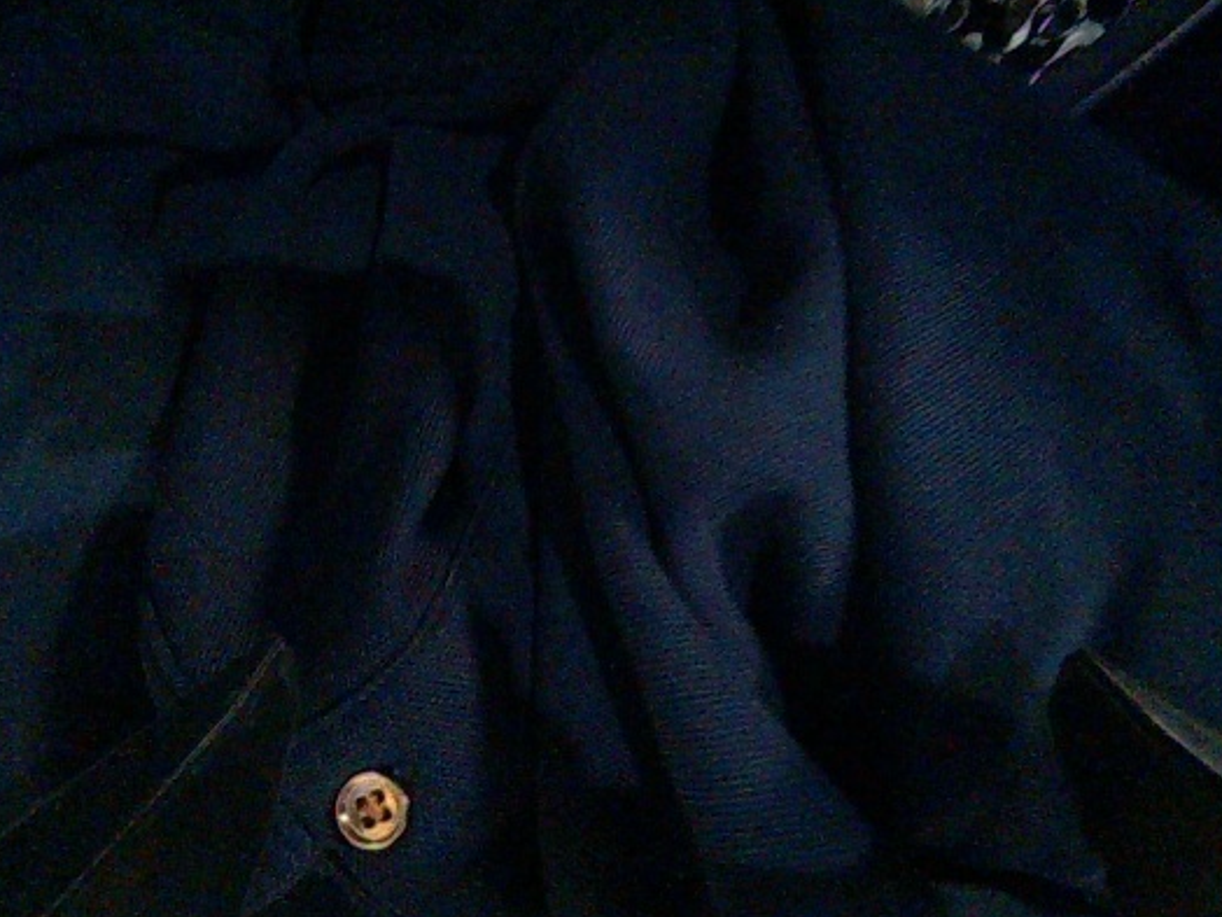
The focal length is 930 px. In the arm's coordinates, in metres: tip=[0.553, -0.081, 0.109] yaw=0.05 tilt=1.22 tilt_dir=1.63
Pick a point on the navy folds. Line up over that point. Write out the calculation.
Navy folds: at (768, 446)
Spot straight below the gripper: (669, 699)
Gap right in the image ≈ 0.011 m
Gap up in the image ≈ 0.025 m
Image right, in the arm's axes = (cos(yaw), sin(yaw)) = (cos(0.05), sin(0.05)) = (0.999, 0.050)
Image up, in the arm's axes = (-sin(yaw), cos(yaw)) = (-0.050, 0.999)
Move = gap right × image right + gap up × image up = 0.011 × (0.999, 0.050) + 0.025 × (-0.050, 0.999) = (0.010, 0.026) m
Goal = tip + move = (0.553, -0.081) + (0.010, 0.026) = (0.563, -0.055) m
Length of the move = √(0.010² + 0.026²) = 0.028 m
Already lined up (within 0.02 m)? 0.028 ≥ 0.02, so no
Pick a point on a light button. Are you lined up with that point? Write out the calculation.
Light button: at (374, 808)
Spot straight below the gripper: (669, 699)
Gap right in the image ≈ -0.035 m
Gap up in the image ≈ -0.006 m
Image right, in the arm's axes = (cos(yaw), sin(yaw)) = (cos(0.05), sin(0.05)) = (0.999, 0.050)
Image up, in the arm's axes = (-sin(yaw), cos(yaw)) = (-0.050, 0.999)
Move = gap right × image right + gap up × image up = -0.035 × (0.999, 0.050) + (-0.006) × (-0.050, 0.999) = (-0.035, -0.008) m
Goal = tip + move = (0.553, -0.081) + (-0.035, -0.008) = (0.518, -0.089) m
Length of the move = √((-0.035)² + (-0.008)²) = 0.036 m
Lined up (within 0.02 m)? 0.036 ≥ 0.02, so no
